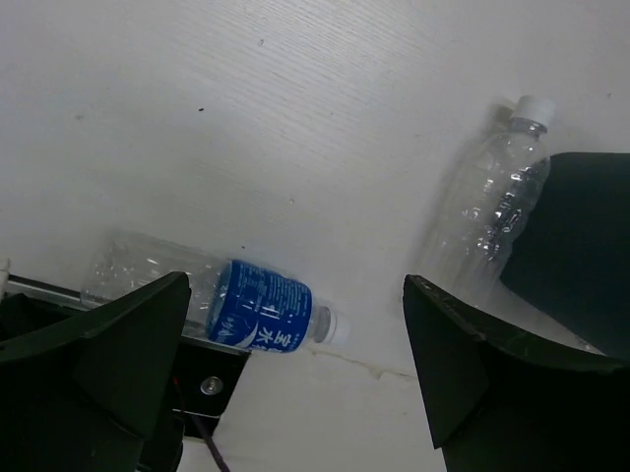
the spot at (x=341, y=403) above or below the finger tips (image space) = below
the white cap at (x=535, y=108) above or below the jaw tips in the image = above
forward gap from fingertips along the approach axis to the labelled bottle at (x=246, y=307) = 6.2 cm
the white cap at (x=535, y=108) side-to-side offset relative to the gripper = right by 19.0 cm
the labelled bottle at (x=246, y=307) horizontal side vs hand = left
